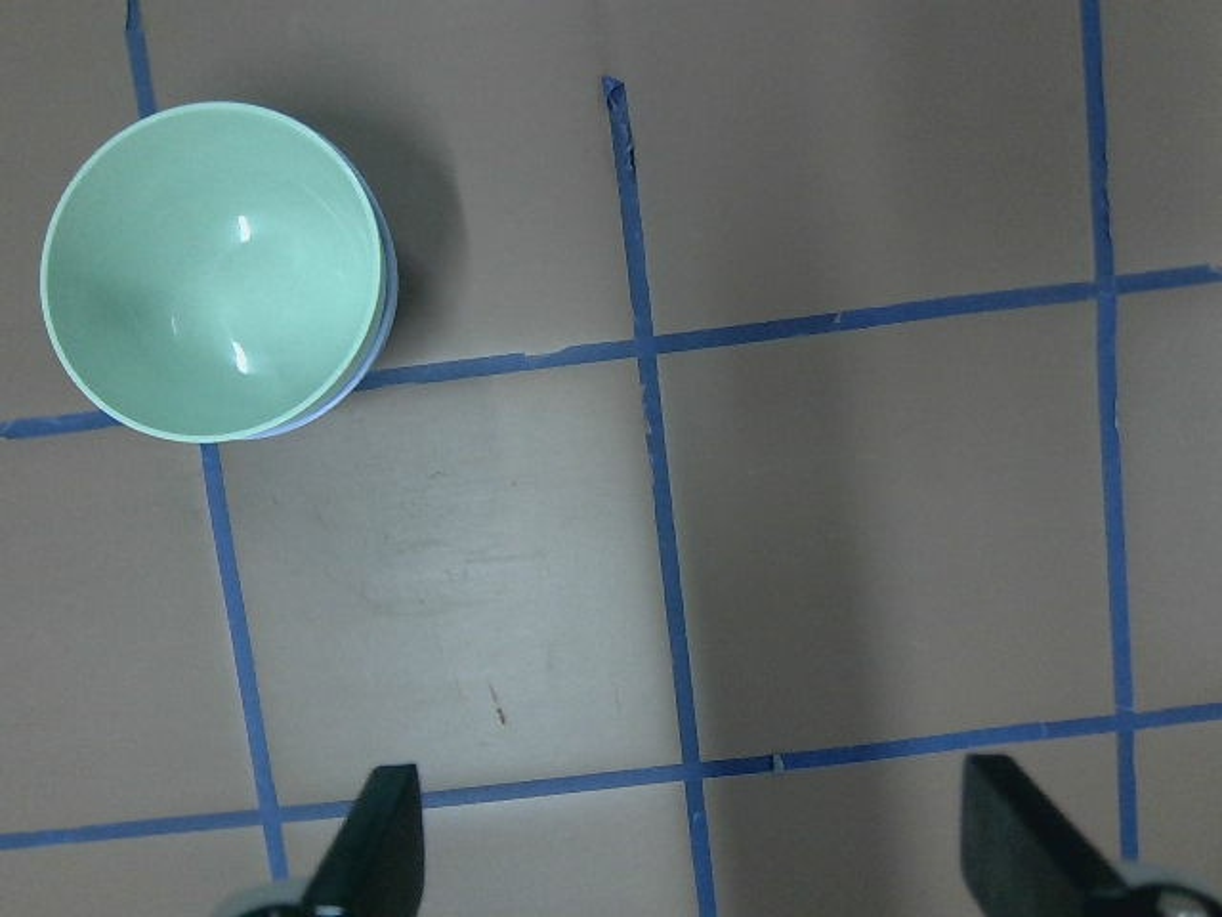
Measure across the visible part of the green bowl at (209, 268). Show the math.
Real size: about 15.0 cm
Edges: (41, 297), (393, 248)
Apparent size = sqrt((393 - 41)^2 + (297 - 248)^2) = 355 px
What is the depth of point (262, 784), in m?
0.497
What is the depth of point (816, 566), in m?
0.478
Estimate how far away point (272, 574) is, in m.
0.482
